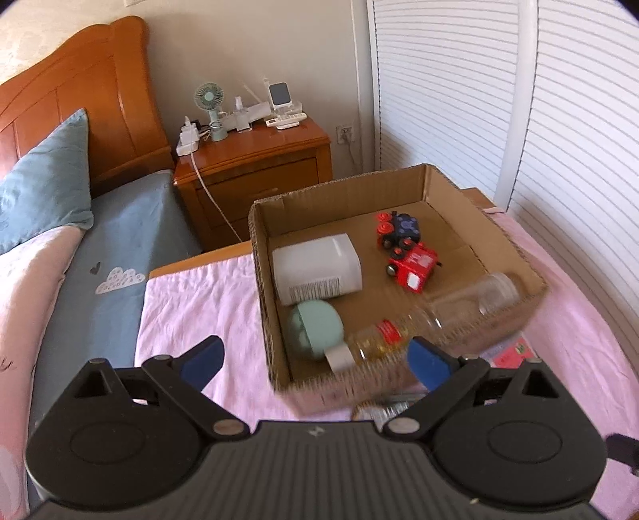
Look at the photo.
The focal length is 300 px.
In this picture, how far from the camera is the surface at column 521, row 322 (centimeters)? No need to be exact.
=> 23 cm.
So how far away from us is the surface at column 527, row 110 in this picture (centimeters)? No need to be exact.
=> 42 cm.
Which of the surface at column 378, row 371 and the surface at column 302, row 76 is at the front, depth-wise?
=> The surface at column 378, row 371.
